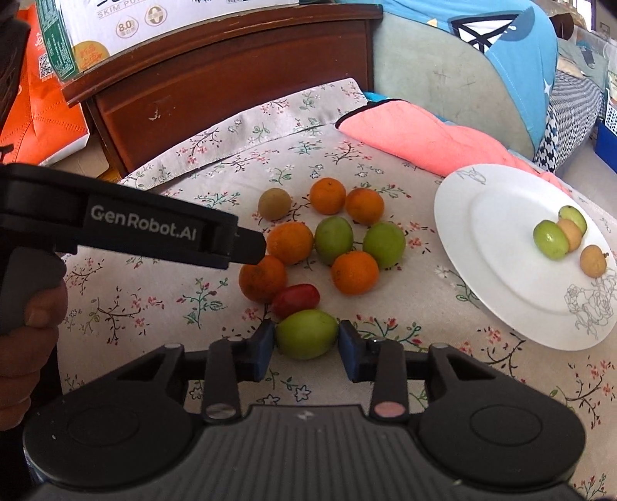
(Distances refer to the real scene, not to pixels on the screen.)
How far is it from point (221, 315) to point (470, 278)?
0.560 ft

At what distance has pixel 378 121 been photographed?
303 millimetres

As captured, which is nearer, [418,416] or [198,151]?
[418,416]

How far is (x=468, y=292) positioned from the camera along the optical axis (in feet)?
0.572

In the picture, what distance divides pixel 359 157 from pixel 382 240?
15.2 cm

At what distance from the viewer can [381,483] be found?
1.42 inches

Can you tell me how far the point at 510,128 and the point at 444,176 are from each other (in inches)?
7.14

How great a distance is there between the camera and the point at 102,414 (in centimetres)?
4.6

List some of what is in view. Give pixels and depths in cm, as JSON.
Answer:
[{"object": "green fruit", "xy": [307, 335], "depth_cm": 12.9}, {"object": "white plate", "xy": [500, 292], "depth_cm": 16.1}, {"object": "pink cloth", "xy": [420, 138], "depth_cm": 27.9}, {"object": "brown fruit", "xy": [273, 204], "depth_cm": 23.3}, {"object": "small red fruit", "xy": [297, 300], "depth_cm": 17.2}]

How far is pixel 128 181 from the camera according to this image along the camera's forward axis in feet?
0.971

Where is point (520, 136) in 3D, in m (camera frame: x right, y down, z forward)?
(0.307, -0.174, 0.292)

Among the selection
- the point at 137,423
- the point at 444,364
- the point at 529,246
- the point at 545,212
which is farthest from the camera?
the point at 545,212

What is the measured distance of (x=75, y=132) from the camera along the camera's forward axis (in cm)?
29.3

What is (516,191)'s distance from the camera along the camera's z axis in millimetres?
227

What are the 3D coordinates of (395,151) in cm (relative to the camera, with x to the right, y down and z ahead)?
(10.0, -11.9, 28.8)

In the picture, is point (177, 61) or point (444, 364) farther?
point (177, 61)

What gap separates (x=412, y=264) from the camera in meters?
0.195

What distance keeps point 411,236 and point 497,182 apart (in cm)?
12.7
